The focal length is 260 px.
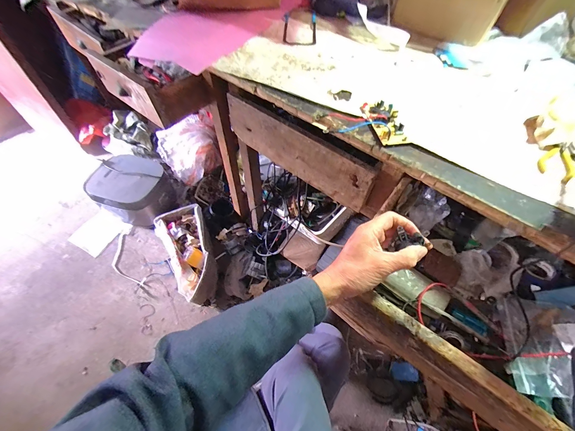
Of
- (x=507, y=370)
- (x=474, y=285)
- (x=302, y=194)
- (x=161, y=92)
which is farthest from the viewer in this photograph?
(x=302, y=194)

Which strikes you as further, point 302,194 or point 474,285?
point 302,194

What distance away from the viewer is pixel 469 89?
1.659 ft

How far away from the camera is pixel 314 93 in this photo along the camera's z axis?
1.614 ft

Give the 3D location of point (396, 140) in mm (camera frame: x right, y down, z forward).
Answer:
(173, -119, 413)

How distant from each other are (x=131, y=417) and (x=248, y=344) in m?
0.12

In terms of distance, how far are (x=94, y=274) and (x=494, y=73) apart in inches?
56.27

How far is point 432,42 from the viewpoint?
24.37 inches

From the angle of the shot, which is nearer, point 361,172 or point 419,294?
point 419,294

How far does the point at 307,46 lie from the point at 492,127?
1.359 feet

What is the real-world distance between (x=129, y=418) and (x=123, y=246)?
109.1cm

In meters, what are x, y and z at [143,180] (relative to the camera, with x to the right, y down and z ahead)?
(-0.580, -0.142, 1.052)

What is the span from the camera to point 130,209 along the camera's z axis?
115.6 cm

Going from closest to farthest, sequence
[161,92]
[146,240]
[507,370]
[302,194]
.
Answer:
[507,370] < [161,92] < [302,194] < [146,240]

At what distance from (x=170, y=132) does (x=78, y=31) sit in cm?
48.4

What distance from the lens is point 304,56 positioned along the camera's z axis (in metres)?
0.57

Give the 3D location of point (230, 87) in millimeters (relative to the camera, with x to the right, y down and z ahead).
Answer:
(-143, -321, 654)

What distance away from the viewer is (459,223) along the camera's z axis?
19.74 inches

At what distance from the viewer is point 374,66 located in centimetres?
55.0

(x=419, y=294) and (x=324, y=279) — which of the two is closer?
(x=324, y=279)

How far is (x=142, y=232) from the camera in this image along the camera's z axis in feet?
3.94

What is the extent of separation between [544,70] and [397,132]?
359mm

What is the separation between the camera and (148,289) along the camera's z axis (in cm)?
107.5
